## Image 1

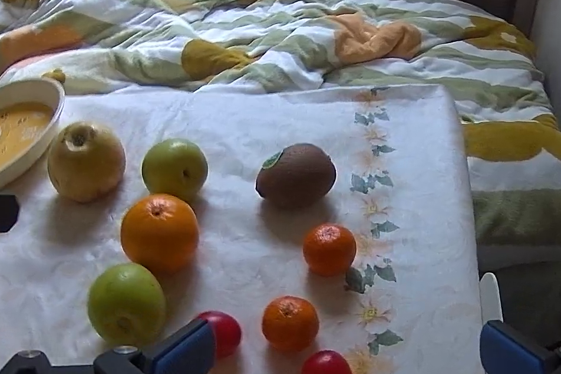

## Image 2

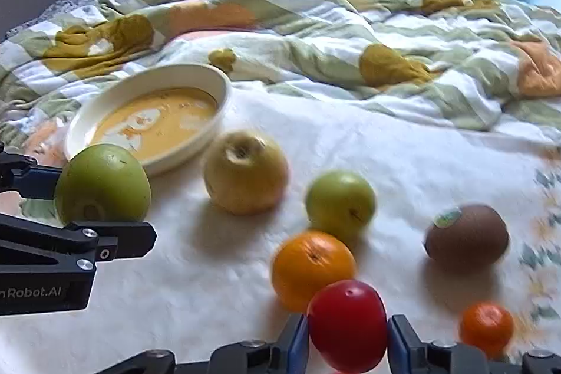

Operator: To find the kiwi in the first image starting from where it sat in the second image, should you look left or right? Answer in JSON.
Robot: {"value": "left"}
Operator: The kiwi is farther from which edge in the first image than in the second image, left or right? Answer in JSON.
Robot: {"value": "right"}
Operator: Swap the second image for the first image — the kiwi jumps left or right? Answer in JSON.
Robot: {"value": "left"}
